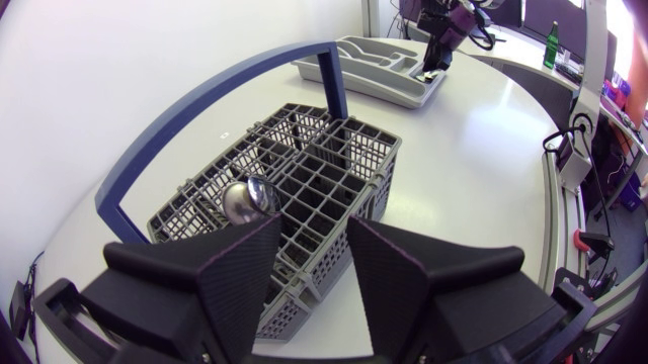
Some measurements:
**Question:** Okay, how far behind the spot at (327,347) does the spot at (395,36) sit (millimetres)? Return JSON.
**Answer:** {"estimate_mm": 1126}

**Question:** Okay, how far behind the spot at (328,87) does the spot at (183,34) sit (millimetres)? Return JSON.
**Answer:** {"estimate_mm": 298}

**Question:** Okay, how far behind the spot at (261,64) does the spot at (426,70) sit (millimetres)? Return JSON.
**Answer:** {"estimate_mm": 302}

**Question:** Quick sanity check: the spot at (280,112) more than 200 mm out from the camera? Return JSON.
**Answer:** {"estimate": true}

**Question:** Checking: how far is the spot at (280,112) from the spot at (328,87) (millimetres)? Return JSON.
**Answer:** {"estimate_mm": 73}

